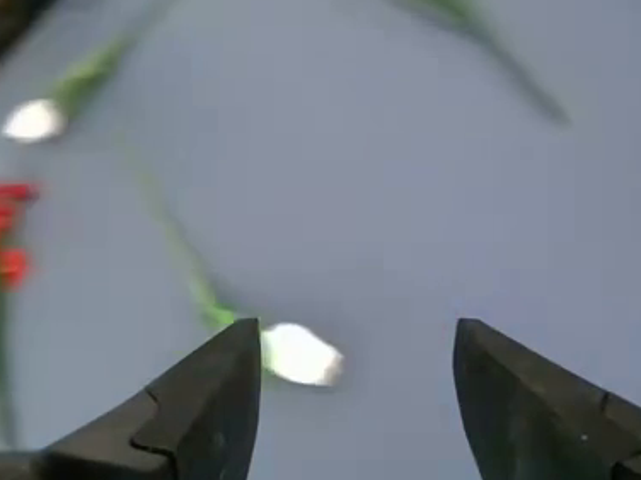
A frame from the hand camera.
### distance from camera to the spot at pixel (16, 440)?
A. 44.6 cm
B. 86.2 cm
A

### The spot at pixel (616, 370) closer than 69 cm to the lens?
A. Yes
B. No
A

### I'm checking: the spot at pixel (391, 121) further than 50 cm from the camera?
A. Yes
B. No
B

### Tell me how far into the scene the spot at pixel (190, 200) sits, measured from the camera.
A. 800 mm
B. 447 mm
B

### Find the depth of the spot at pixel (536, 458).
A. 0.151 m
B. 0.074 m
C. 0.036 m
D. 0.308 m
B

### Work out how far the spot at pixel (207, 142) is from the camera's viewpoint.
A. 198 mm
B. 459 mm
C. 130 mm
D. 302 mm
B

